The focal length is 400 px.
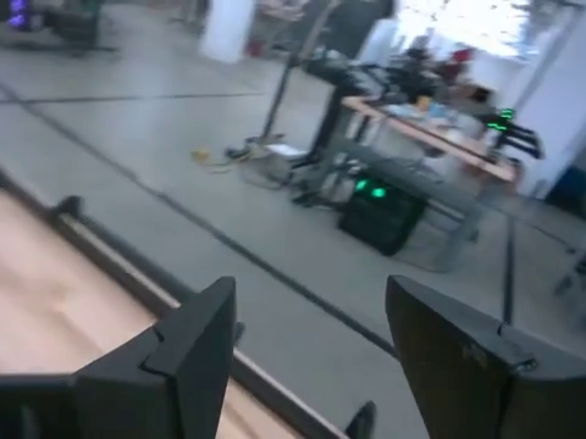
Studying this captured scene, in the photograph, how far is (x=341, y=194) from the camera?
325.2cm

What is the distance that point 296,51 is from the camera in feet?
10.134

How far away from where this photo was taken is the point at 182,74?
5.002 meters

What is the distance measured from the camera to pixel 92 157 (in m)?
2.656

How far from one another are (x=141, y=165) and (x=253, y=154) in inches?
42.85

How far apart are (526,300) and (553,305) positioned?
24.8 cm

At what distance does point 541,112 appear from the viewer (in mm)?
4967

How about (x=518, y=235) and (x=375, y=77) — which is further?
(x=518, y=235)

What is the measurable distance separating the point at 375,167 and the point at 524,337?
277.1cm

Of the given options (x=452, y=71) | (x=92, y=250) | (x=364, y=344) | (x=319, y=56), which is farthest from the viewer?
(x=452, y=71)

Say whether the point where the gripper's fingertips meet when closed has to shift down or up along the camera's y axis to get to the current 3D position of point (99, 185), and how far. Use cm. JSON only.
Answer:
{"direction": "up", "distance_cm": 22.7}

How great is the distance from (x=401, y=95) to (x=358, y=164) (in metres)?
0.668

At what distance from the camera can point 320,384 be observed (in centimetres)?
165.5

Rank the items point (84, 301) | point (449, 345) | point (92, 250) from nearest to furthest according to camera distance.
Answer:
point (449, 345), point (84, 301), point (92, 250)

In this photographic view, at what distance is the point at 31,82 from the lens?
11.124 feet

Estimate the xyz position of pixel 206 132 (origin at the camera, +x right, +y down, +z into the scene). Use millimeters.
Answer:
(-809, -817, 3685)

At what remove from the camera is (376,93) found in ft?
10.265

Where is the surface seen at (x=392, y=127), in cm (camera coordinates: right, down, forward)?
(67.1, -62.5, 273.1)

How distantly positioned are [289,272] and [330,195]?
1145 mm

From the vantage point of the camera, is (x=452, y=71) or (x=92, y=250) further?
(x=452, y=71)

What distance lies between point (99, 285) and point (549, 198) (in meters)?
6.154

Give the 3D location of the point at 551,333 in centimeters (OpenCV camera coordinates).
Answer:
(168.4, 74.6, 265.8)

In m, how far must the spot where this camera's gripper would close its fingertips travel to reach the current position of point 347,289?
2.264

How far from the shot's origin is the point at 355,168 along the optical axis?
3091mm

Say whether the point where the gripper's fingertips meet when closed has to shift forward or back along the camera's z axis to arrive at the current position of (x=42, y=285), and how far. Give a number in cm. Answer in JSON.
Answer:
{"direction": "forward", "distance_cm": 44.2}

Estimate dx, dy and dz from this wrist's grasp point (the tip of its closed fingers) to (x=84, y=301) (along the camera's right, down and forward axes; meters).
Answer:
(-0.306, 0.100, 0.446)

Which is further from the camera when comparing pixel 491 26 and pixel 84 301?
pixel 491 26
